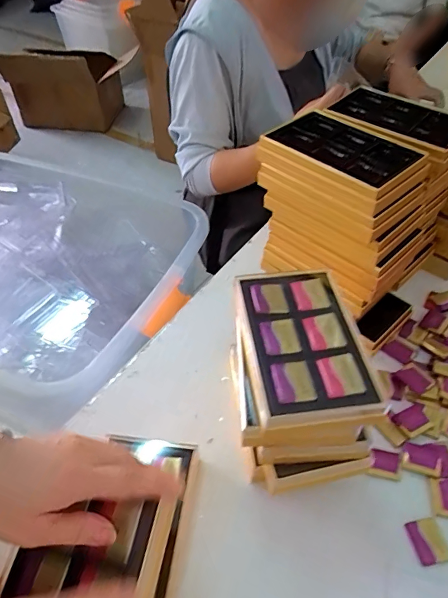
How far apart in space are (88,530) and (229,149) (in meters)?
0.740

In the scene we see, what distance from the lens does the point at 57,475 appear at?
284 millimetres

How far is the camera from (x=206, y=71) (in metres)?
0.834

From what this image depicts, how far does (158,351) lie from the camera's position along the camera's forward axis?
0.613 metres

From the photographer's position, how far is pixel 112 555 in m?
0.305

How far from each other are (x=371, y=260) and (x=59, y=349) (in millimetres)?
659

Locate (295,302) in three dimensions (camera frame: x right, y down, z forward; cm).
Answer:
(7.3, 0.4, 43.8)

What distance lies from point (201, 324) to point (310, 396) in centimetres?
31.2

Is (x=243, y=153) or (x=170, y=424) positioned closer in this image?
(x=170, y=424)

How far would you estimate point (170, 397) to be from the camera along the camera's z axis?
557 millimetres

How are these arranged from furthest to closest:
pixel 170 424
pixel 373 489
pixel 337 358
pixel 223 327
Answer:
pixel 223 327, pixel 170 424, pixel 373 489, pixel 337 358

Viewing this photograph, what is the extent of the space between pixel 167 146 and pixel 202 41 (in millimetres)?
1822

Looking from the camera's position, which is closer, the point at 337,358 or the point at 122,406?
the point at 337,358

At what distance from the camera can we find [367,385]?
367mm

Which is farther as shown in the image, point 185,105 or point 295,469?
point 185,105

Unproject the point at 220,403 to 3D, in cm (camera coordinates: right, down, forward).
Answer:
(-0.5, 13.3, 54.2)

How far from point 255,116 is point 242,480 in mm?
850

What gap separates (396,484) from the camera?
18.42 inches

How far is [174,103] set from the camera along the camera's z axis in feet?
2.918

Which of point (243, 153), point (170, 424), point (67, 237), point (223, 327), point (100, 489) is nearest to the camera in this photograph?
point (100, 489)

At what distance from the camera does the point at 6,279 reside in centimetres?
97.7

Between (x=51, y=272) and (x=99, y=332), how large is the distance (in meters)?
0.180

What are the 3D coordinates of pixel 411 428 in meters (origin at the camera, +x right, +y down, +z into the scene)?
(0.223, 0.154, 0.506)
